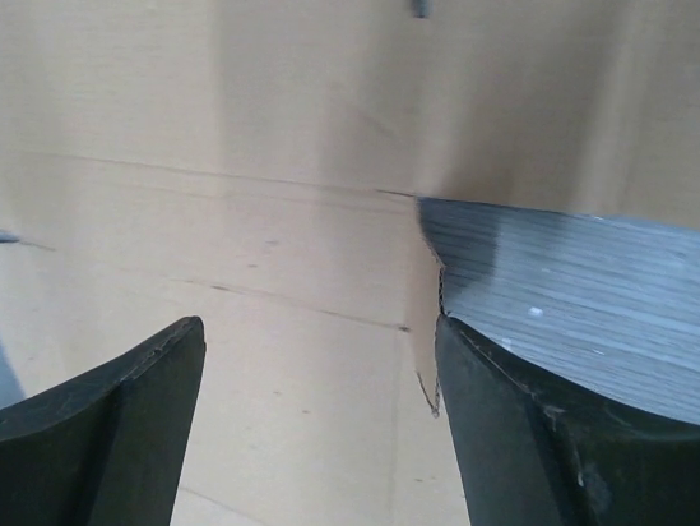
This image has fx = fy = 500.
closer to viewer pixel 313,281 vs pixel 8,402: pixel 313,281
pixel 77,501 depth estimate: 7.2 cm
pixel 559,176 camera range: 16.5 cm
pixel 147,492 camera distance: 10.1 cm
